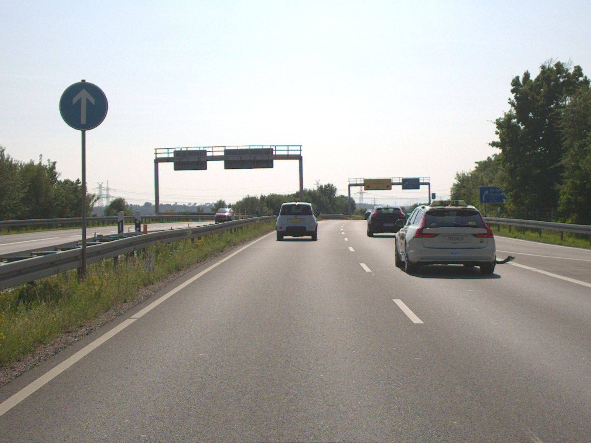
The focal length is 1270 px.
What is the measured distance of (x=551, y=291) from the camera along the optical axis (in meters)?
21.3

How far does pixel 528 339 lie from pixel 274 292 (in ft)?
23.8

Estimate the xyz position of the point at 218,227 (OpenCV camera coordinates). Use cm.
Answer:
(-248, 19, 4094)

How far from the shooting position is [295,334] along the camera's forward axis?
1421 centimetres

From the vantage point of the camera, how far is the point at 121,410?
911 cm

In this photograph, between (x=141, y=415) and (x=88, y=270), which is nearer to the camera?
(x=141, y=415)

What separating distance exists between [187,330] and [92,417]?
579 cm

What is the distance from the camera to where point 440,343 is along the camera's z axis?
529 inches

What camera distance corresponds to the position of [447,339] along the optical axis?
13.9 m

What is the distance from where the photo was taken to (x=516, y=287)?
22.4 meters

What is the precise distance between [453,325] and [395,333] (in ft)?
3.81

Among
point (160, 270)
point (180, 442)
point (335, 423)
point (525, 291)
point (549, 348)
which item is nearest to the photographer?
point (180, 442)

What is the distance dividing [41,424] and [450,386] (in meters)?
3.53

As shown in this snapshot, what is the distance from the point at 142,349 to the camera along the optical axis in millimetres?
12653

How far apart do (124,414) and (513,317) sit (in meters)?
8.56

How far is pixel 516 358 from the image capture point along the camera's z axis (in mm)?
12319

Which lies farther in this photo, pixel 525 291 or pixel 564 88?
pixel 564 88

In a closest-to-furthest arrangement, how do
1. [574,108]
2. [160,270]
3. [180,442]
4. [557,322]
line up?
[180,442] < [557,322] < [160,270] < [574,108]

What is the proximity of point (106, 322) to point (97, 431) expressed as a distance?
736cm

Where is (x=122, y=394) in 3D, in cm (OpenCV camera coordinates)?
(-134, 133, 980)

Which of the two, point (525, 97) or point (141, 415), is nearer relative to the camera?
point (141, 415)

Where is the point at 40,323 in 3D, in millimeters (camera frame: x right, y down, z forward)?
(-2678, 1072, 13334)

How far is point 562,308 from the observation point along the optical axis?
1778 centimetres
